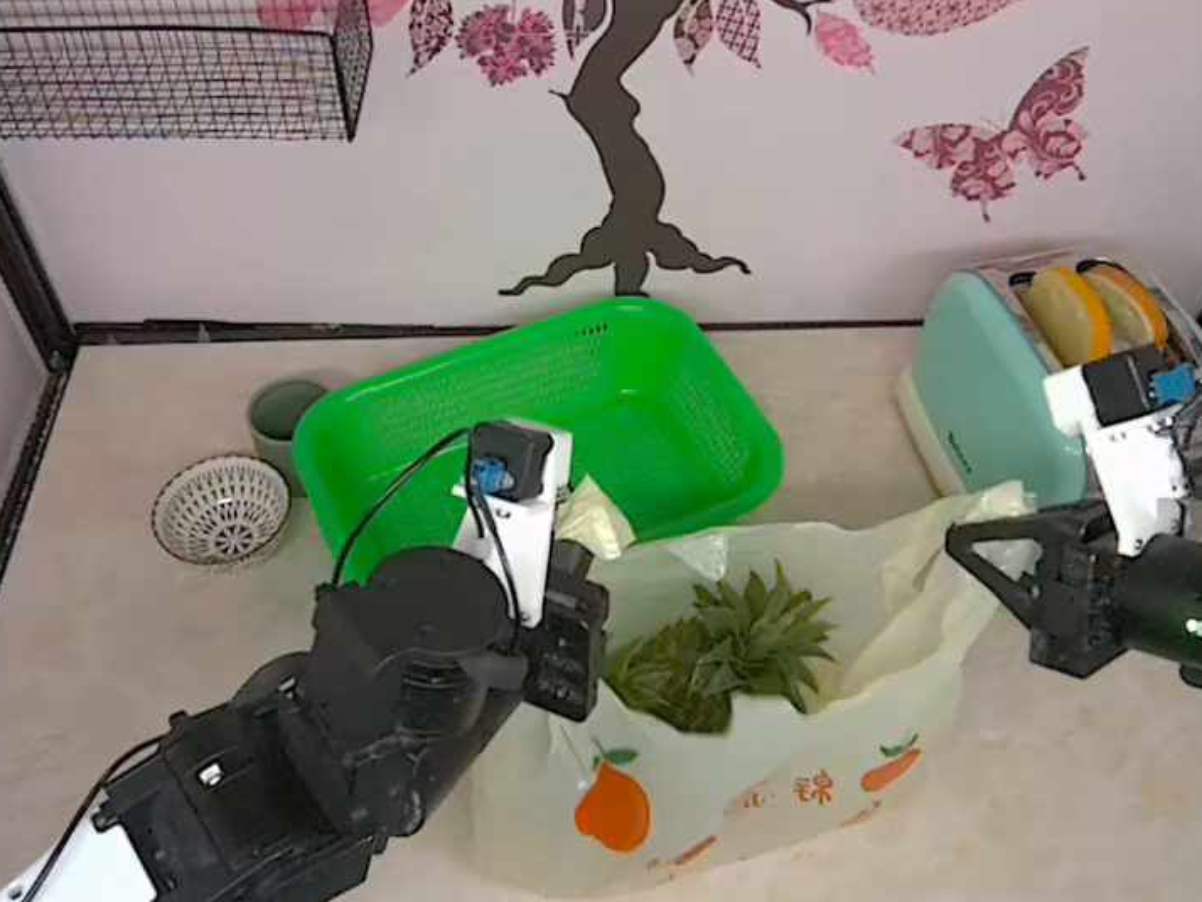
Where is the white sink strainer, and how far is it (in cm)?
(214, 508), 106.8 cm
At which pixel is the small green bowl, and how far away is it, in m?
(277, 412), 1.080 m
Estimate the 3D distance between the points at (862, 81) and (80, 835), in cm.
88.8
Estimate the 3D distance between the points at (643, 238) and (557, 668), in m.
0.700
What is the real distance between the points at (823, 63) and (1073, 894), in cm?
69.5
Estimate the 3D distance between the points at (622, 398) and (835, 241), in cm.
27.0
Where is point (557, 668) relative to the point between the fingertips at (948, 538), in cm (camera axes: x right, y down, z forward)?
-20.7, 5.6, -7.1
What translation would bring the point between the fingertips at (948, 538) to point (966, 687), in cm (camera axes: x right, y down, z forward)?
11.5, 14.5, 33.3
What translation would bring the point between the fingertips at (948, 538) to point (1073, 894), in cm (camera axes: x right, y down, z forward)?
15.6, 27.2, 22.4
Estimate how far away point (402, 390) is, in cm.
108.1
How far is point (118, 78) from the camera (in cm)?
95.3
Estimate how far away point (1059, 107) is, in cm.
109.8
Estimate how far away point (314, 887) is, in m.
0.473
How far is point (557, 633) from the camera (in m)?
0.567
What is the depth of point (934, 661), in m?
0.673
